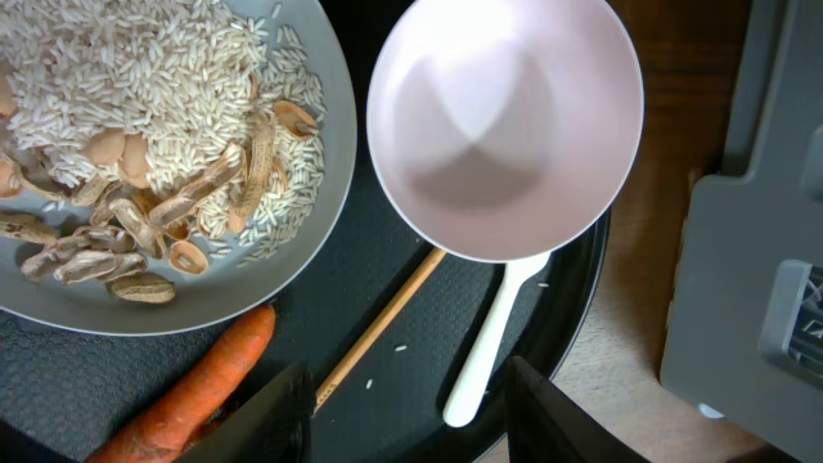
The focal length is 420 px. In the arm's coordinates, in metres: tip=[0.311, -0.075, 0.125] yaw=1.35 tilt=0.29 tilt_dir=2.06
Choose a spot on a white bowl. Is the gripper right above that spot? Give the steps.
White bowl: at (504, 122)
Going straight down, the gripper lands at: (355, 229)
Gap right in the image ≈ 0.080 m
Gap up in the image ≈ 0.055 m
Image right, in the arm's axes = (cos(yaw), sin(yaw)) = (cos(1.35), sin(1.35)) = (0.219, 0.976)
Image up, in the arm's axes = (-sin(yaw), cos(yaw)) = (-0.976, 0.219)
Move = gap right · image right + gap up · image up = 0.080 · (0.219, 0.976) + 0.055 · (-0.976, 0.219) = (-0.036, 0.090) m
Target = tip + move = (0.311, -0.075) + (-0.036, 0.090) = (0.275, 0.015) m
Distance to move = √((-0.036)² + 0.090²) = 0.097 m
Lined up (within 0.02 m)? 0.097 ≥ 0.02, so no
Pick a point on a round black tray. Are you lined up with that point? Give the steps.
Round black tray: at (566, 296)
Going straight down, the gripper lands at: (355, 229)
Gap right in the image ≈ 0.127 m
Gap up in the image ≈ -0.047 m
Image right, in the arm's axes = (cos(yaw), sin(yaw)) = (cos(1.35), sin(1.35)) = (0.219, 0.976)
Image up, in the arm's axes = (-sin(yaw), cos(yaw)) = (-0.976, 0.219)
Move = gap right · image right + gap up · image up = 0.127 · (0.219, 0.976) + (-0.047) · (-0.976, 0.219) = (0.074, 0.114) m
Target = tip + move = (0.311, -0.075) + (0.074, 0.114) = (0.385, 0.039) m
Distance to move = √(0.074² + 0.114²) = 0.136 m
Lined up (within 0.02 m)? 0.136 ≥ 0.02, so no
